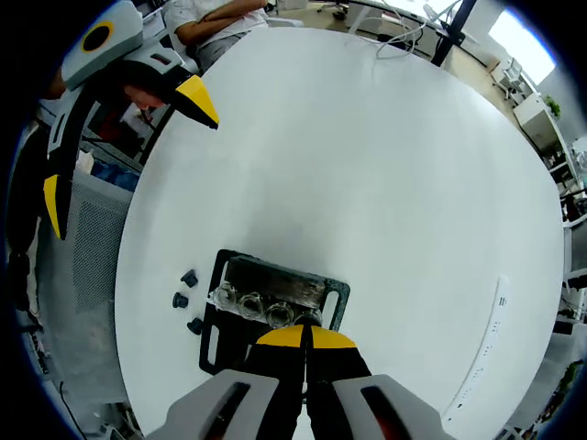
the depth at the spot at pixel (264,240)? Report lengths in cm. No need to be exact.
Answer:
It's roughly 19 centimeters from the lens.
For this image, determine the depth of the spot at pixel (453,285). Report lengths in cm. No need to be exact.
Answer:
Depth: 18 centimeters.
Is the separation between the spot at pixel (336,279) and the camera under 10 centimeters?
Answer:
No
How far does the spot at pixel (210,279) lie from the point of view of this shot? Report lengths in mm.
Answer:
The camera is 189 millimeters from the spot at pixel (210,279).
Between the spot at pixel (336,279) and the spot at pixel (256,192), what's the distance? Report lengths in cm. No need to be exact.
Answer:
The distance is about 12 centimeters.
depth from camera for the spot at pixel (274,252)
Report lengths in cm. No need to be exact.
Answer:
I'd estimate 19 centimeters.
